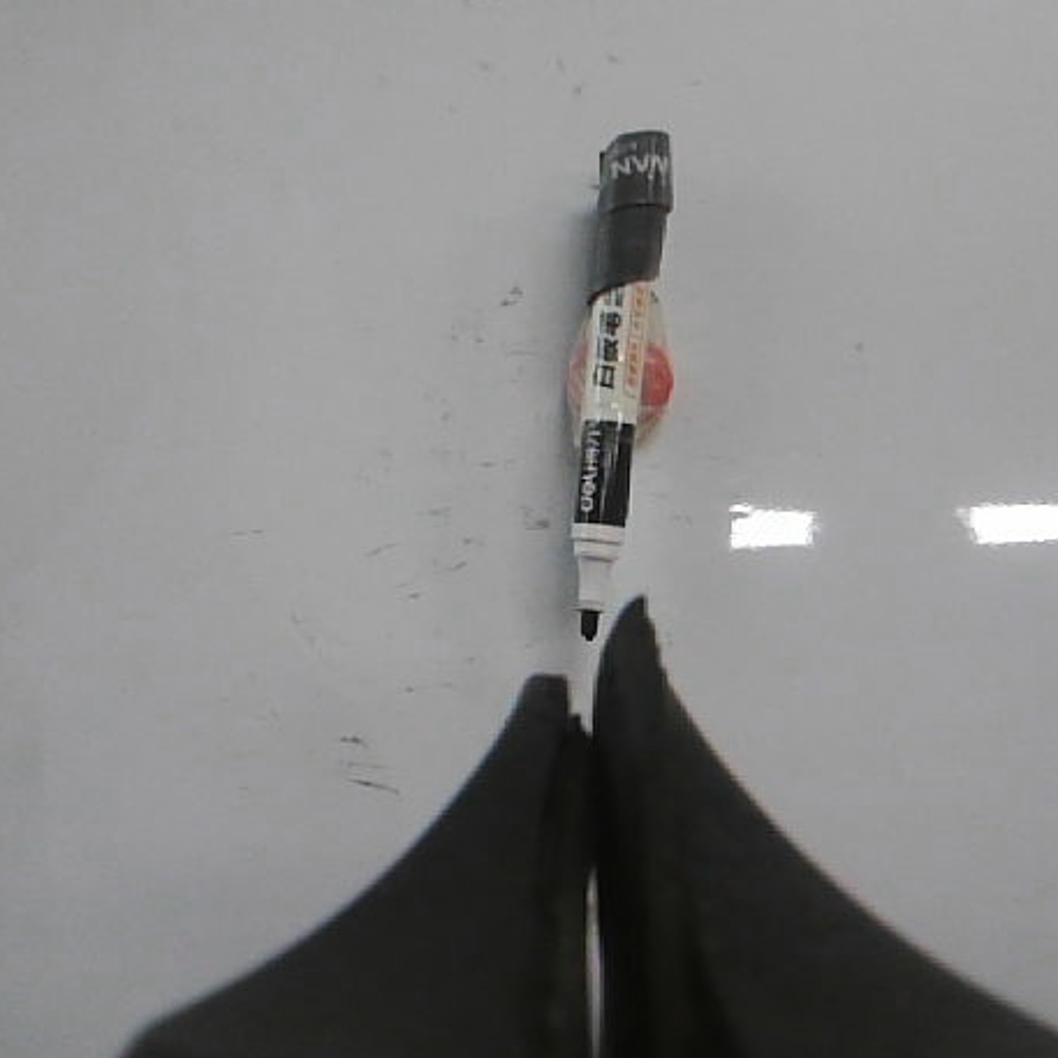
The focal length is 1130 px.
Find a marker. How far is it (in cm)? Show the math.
Position in the image: (637, 158)
Opposite edges: (598, 624), (640, 133)
Size in the image = √((640 - 598)² + (624 - 133)²) = 493 px
Actual size ≈ 13.3 cm
Distance = focal length · actual size / size in the image = 1130 · 13.3 / 493 = 30.5 cm
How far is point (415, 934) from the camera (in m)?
0.071
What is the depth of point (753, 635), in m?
0.324
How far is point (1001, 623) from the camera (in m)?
0.321
